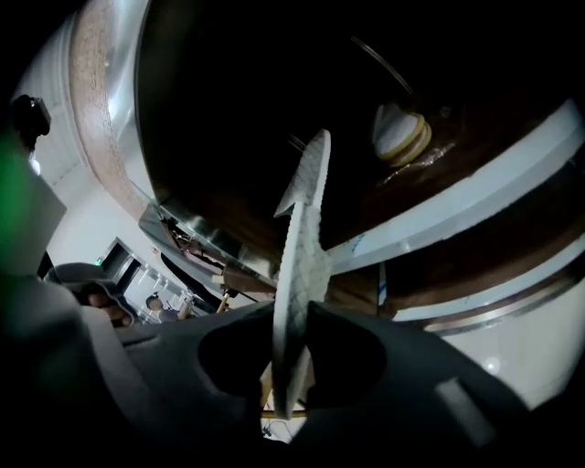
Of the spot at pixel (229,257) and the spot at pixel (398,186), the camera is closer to the spot at pixel (398,186).
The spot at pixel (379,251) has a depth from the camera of 4.7 in.
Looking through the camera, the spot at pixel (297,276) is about 3.5 in away.
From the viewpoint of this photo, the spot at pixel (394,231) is 4.3 in away.
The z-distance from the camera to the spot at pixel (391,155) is 5.3 in.
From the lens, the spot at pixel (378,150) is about 6.4 in away.
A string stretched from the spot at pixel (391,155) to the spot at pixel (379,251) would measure 4.6 in.
